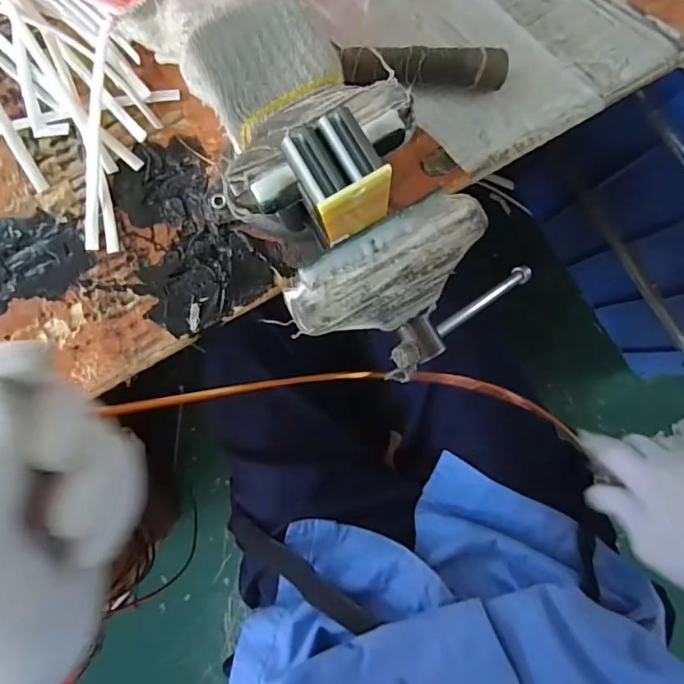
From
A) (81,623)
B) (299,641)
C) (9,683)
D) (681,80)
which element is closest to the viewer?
(9,683)

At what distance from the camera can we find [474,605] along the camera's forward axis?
38.2cm

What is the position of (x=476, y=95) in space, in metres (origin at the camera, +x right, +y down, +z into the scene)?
(0.105, -0.194, 0.369)

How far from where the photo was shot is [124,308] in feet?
1.190

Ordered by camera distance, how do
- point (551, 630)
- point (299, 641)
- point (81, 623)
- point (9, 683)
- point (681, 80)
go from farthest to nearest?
point (681, 80) → point (299, 641) → point (551, 630) → point (81, 623) → point (9, 683)

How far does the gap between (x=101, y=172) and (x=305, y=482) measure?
0.327 meters

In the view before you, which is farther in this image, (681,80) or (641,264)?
(641,264)

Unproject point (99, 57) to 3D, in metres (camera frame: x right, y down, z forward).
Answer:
(-0.182, -0.215, 0.353)

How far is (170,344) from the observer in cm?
36.4

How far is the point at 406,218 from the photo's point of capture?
23.6 centimetres

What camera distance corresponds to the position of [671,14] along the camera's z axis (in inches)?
14.91

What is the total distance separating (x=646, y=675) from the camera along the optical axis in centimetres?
31.3

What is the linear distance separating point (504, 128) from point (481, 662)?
1.238 ft

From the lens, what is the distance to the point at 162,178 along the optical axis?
14.37 inches

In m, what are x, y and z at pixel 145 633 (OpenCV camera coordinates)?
(-0.404, 0.588, 1.120)

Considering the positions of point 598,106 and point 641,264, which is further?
point 641,264

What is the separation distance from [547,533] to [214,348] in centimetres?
35.0

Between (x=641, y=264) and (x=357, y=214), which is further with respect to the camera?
(x=641, y=264)

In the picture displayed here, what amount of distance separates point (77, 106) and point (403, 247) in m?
0.285

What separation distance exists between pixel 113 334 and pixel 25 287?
0.072 metres

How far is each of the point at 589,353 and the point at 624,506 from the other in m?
0.822

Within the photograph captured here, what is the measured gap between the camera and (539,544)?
456mm

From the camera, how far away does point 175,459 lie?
3.696ft
